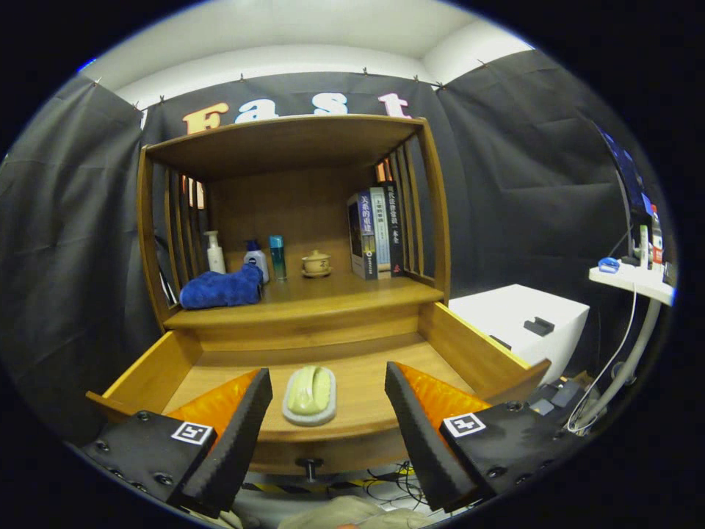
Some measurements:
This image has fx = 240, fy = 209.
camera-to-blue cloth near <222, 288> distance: 42 centimeters
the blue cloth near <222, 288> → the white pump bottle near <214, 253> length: 23 centimeters
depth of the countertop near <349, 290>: 51 centimeters
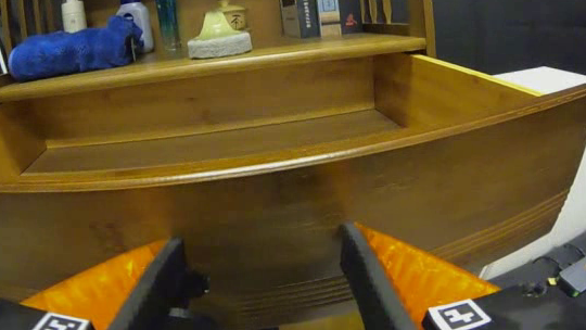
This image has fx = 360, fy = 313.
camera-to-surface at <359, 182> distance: 14 centimeters
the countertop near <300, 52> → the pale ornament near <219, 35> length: 10 centimeters
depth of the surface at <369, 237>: 14 centimeters
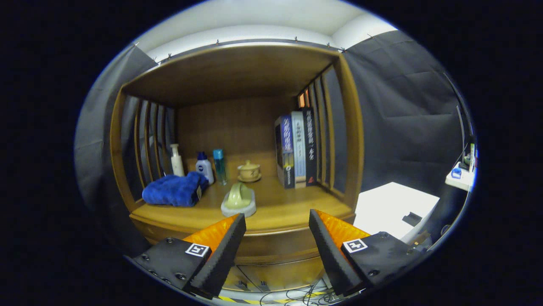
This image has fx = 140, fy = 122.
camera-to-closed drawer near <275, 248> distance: 21 centimeters
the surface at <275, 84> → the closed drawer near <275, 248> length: 50 centimeters
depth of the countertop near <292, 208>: 29 centimeters
